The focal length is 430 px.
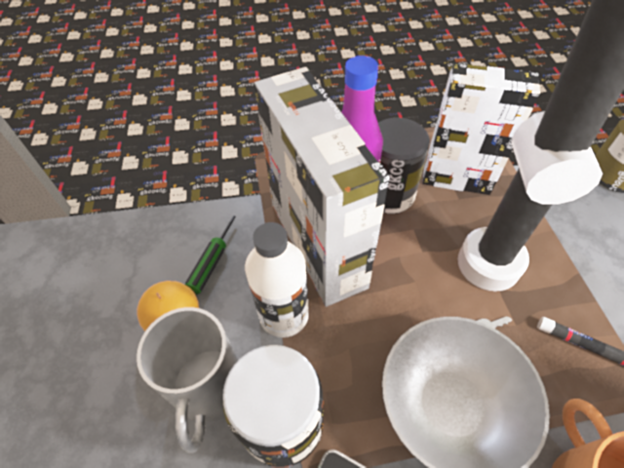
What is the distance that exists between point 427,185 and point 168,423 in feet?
1.465

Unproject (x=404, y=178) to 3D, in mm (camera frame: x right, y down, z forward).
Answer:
(113, -68, 535)

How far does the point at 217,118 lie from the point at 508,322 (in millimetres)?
1845

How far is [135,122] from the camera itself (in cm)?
208.3

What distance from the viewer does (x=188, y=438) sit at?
1.199ft

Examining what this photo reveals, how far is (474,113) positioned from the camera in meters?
0.509

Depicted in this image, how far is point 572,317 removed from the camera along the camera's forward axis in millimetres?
504

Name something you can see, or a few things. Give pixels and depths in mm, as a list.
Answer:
- box (321, 182): 362 mm
- bowl (465, 396): 453 mm
- jar (275, 405): 341 mm
- mug (185, 363): 479 mm

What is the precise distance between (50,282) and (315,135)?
39.5 centimetres

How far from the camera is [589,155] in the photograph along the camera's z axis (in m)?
0.355

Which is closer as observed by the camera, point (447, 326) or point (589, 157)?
point (589, 157)

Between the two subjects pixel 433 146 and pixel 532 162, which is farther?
pixel 433 146

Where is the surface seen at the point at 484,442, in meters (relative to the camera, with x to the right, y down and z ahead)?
(0.168, 0.204, 0.425)

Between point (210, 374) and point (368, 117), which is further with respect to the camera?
point (368, 117)

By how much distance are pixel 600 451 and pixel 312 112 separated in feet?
1.238

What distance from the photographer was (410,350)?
1.508ft

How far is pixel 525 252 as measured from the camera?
51.5 cm

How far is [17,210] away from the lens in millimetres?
1684
